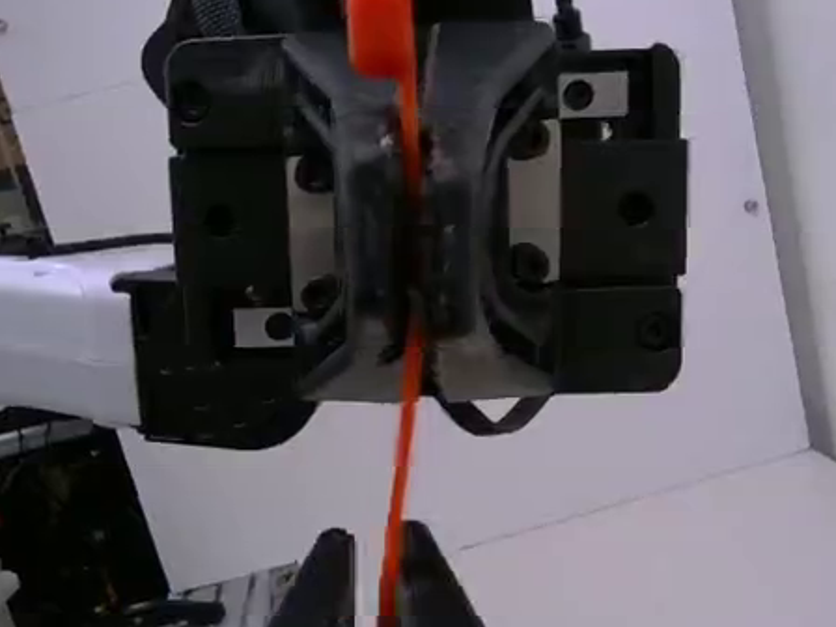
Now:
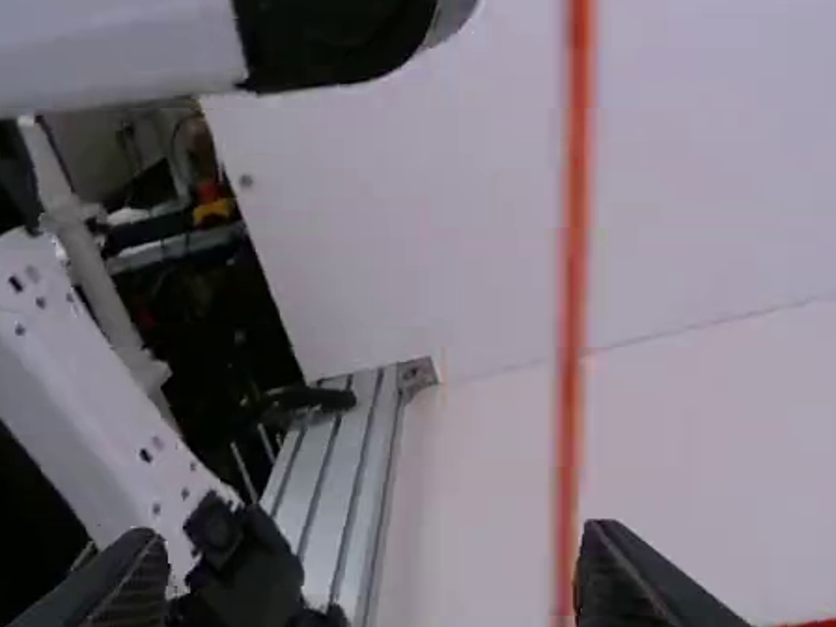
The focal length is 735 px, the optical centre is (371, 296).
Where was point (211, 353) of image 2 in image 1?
[65, 553]
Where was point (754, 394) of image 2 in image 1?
[613, 590]
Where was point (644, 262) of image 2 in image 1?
[505, 460]
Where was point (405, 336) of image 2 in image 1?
[276, 538]
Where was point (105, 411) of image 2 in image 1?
out of view
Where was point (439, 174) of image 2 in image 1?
hidden
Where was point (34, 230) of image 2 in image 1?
out of view
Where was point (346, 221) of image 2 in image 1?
hidden
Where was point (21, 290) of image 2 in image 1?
out of view
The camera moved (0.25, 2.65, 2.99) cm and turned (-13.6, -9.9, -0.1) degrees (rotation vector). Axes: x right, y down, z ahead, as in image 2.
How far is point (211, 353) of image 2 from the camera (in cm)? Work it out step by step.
In image 1: (65, 553)
Lens distortion: small
Corrected for the turn = (65, 553) rotated by (13.6, 9.9, 0.1) degrees = (217, 360)
Parallax in y = 360 - 353 = 7 px, too small to triangulate
Estimated depth ≈ 188.1 cm
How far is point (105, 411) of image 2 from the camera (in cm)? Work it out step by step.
In image 1: out of view, so can't triangulate
Estimated depth ≈ 35.7 cm
